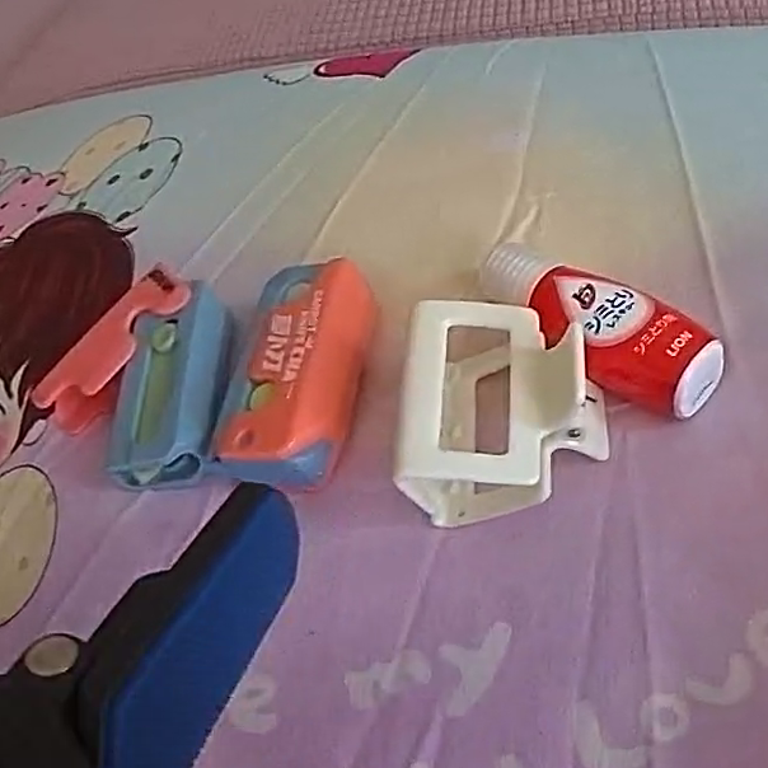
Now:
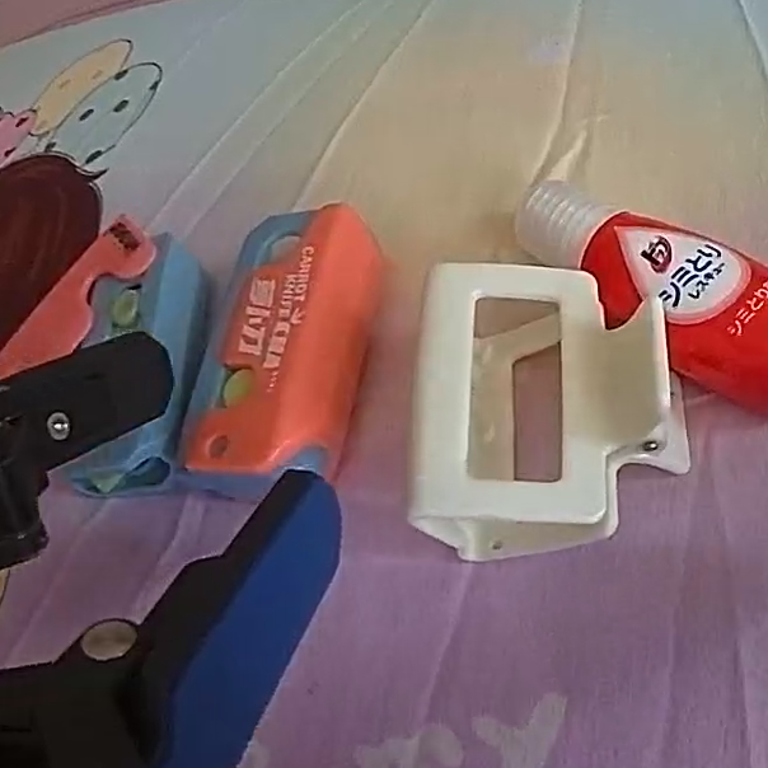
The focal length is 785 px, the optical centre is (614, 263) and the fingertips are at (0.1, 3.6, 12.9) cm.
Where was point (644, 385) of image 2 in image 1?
[568, 390]
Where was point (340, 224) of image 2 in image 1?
[342, 274]
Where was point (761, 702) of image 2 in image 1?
[659, 627]
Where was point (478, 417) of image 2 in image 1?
[449, 418]
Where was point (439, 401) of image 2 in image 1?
[418, 402]
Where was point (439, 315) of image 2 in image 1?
[419, 341]
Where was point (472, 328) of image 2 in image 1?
[444, 350]
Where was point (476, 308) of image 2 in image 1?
[448, 334]
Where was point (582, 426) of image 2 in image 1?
[524, 416]
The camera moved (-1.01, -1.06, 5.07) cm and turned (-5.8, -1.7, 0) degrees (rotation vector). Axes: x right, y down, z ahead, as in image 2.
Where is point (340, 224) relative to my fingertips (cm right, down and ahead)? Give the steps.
Same point in image 1: (342, 274)
Lens distortion: small
Without the rotation = (342, 274) rotated by (5.8, 1.7, 0) degrees = (367, 195)
Disparity in y = 195 - 224 = -29 px
Pixels from centre = 195 - 263 = -68 px
Depth = (focal length * move down - pixels from centre * move ahead) / disparity = (785 * (-1.06) - (-68) * 5.07) / (-29) = (-832.1 - (-344.76)) / (-29) = -487.34 / (-29) = 16.8 cm
Right of the camera: about -6.1 cm
Down from the camera: about -0.9 cm
From the fingertips = (right, down, depth) - fingertips = (-6.1, -0.9, 16.8) - (0.1, 3.6, 12.9) = (-6.2, -4.5, 3.9) cm
Between the fingers? no
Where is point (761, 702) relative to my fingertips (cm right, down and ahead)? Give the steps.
Same point in image 1: (659, 627)
Lens distortion: too large to triangulate
Depth by eye: about 11.6 cm
Right of the camera: about 2.5 cm
Down from the camera: about 7.4 cm
From the fingertips = (right, down, depth) - fingertips = (2.5, 7.4, 11.6) - (0.1, 3.6, 12.9) = (2.4, 3.8, -1.3) cm
Between the fingers? no
